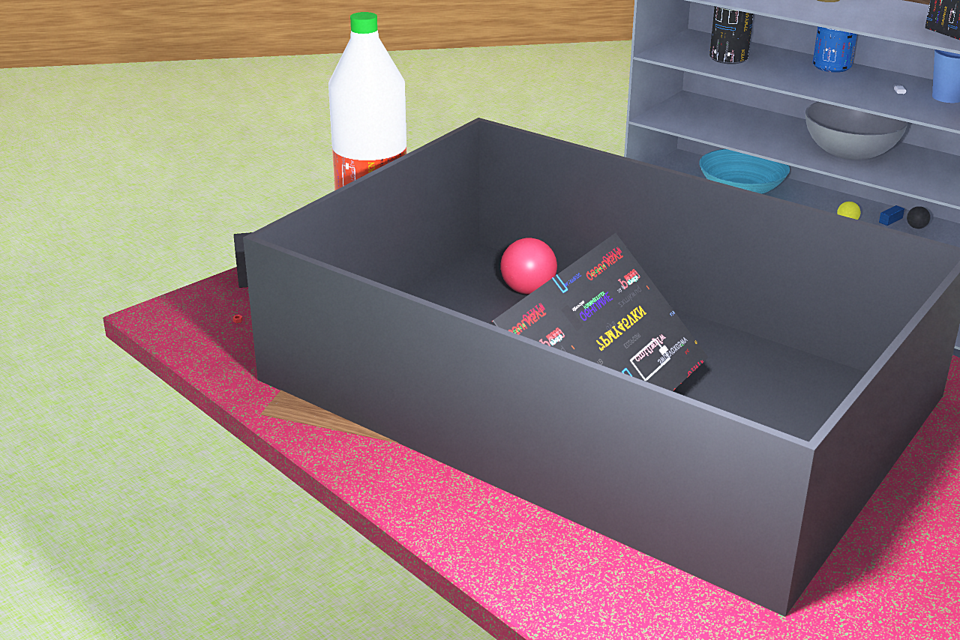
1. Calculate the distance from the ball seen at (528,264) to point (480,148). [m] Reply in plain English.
As the crow flies, the ball seen at (528,264) to point (480,148) is 0.18 metres.
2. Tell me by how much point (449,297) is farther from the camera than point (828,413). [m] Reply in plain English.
The difference in camera distance, point (449,297) minus point (828,413), is 0.20 metres.
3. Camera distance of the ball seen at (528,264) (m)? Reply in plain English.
The distance from the camera to the ball seen at (528,264) is 1.44 metres.
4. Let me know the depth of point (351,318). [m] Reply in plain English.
The camera is separated from point (351,318) by 1.19 metres.
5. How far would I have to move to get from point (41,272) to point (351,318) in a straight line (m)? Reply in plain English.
A string stretched from point (41,272) to point (351,318) would measure 1.82 metres.
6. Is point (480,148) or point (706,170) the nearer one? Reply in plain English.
Of point (480,148) and point (706,170), the lower depth value goes to point (480,148).
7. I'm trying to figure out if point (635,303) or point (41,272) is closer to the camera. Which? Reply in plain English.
Of point (635,303) and point (41,272), the shallower in depth is point (635,303).
